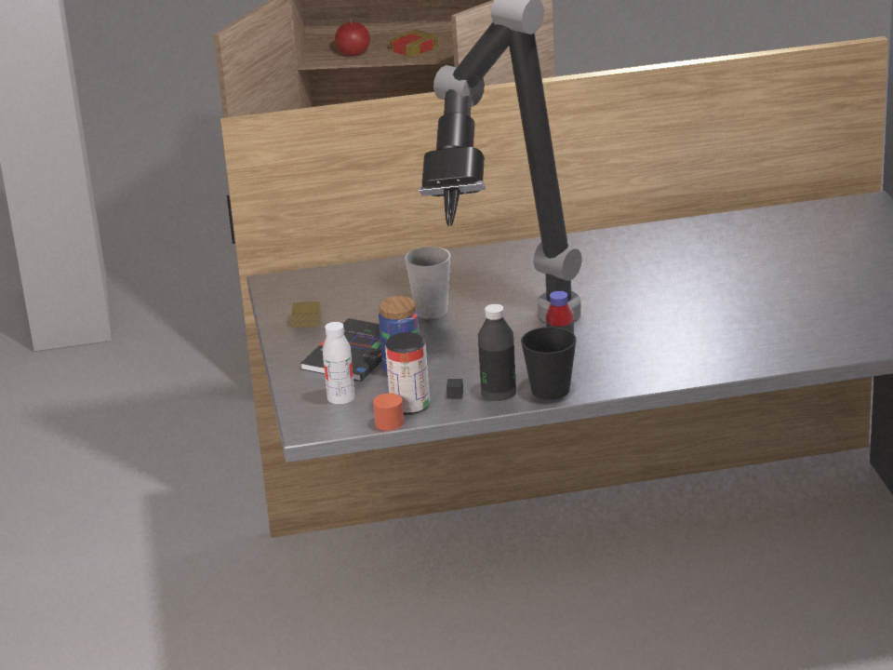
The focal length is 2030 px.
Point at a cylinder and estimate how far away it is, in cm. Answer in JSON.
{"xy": [388, 411], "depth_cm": 328.8}
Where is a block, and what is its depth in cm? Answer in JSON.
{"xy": [306, 314], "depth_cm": 362.3}
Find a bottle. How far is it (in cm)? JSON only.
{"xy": [338, 365], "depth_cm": 335.3}
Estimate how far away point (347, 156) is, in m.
3.828
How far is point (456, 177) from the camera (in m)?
3.299
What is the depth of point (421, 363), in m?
3.311
